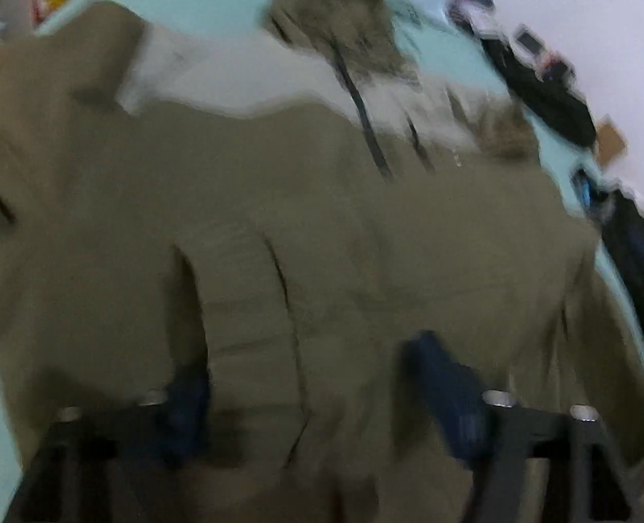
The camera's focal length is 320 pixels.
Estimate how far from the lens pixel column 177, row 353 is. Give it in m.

0.12

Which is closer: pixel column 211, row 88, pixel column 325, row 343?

pixel column 325, row 343

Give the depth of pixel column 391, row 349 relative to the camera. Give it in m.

0.16

